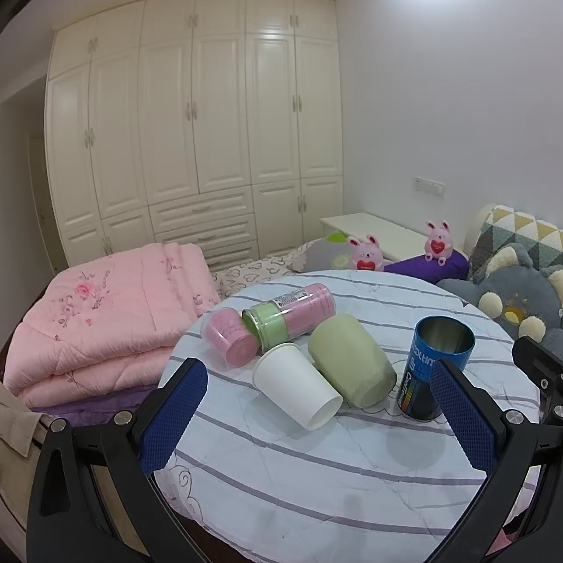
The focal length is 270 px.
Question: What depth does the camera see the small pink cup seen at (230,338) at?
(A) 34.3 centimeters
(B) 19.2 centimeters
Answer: (A)

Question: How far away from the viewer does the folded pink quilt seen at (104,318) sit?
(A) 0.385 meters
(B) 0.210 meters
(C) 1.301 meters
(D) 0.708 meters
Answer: (D)

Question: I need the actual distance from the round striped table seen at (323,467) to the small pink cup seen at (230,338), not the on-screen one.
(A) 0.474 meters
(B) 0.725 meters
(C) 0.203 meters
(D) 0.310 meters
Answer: (C)

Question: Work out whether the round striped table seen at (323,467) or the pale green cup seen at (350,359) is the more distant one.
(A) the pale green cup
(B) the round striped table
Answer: (A)

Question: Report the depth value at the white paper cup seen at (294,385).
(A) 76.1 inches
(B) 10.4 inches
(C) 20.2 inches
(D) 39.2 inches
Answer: (B)

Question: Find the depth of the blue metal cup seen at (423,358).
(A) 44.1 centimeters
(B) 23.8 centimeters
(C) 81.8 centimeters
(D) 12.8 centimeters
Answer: (B)

